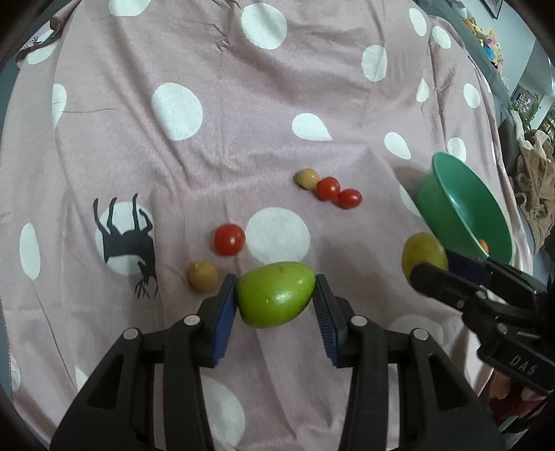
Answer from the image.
**If both were the same real size, which would look bigger in the photo: the tan fruit at (202, 274) or the bright green fruit at (276, 298)?**
the bright green fruit

**Applying a synthetic depth-of-field filter focused right near the lens, which would lose more detail, the red tomato at (229, 240) or the bright green fruit at (276, 298)?**
the red tomato

